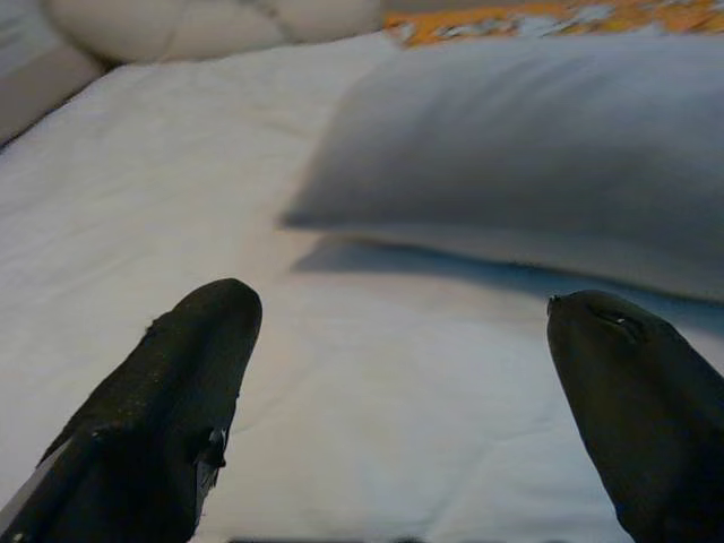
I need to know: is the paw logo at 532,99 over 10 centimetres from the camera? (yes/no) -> paw logo not visible
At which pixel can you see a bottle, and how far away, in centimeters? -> can't see any bottle
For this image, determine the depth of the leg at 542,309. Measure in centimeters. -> not in frame
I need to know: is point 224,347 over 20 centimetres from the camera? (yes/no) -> no
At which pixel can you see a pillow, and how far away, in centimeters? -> 532,148, 28.7 centimetres
